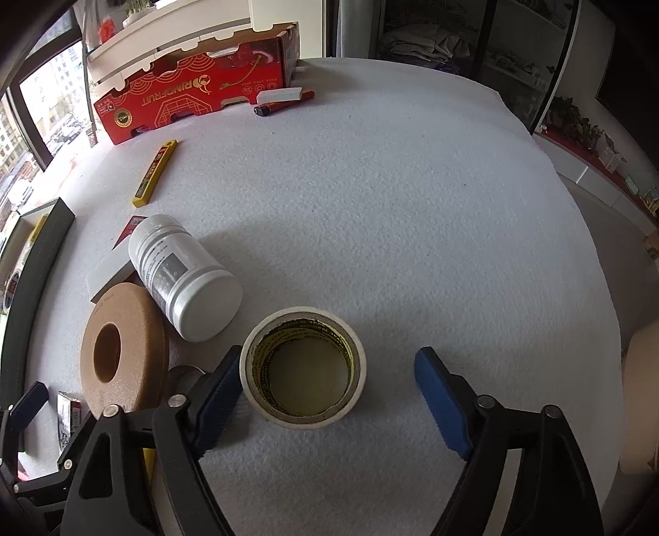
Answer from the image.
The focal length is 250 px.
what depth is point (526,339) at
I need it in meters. 0.121
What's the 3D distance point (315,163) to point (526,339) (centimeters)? 19.6
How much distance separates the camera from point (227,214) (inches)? 6.3
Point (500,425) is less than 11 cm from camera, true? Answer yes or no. yes
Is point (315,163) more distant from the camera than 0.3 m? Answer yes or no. no
